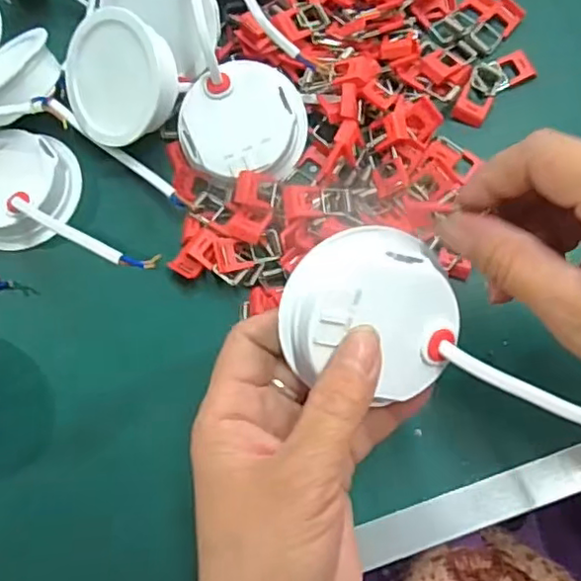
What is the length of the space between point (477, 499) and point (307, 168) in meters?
0.196

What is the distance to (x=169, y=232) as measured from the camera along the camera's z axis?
1.154ft

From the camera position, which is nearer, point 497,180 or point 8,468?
point 497,180

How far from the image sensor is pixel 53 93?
0.352 meters

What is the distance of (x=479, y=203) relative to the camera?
0.216m

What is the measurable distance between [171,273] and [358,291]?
14.9cm

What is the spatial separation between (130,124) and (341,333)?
0.617ft

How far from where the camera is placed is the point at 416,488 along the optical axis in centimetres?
30.7

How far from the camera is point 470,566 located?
0.331m

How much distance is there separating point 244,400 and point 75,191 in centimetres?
19.8

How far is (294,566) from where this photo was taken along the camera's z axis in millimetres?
197

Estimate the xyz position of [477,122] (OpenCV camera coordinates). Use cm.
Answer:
(10.7, -9.6, 33.8)

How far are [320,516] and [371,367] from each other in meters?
0.052

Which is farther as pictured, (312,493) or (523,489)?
(523,489)

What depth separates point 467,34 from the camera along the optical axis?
0.348 metres

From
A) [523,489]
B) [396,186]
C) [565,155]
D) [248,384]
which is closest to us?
[565,155]

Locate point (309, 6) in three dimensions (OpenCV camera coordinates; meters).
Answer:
(0.012, -0.171, 0.356)

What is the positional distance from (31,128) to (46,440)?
0.174 meters

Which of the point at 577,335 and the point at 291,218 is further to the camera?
the point at 291,218

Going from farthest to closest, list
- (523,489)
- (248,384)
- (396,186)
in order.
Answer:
(396,186), (523,489), (248,384)

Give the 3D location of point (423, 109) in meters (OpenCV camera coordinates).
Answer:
(0.073, -0.100, 0.327)

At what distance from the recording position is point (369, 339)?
0.223m

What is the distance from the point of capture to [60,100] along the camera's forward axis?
0.354 m
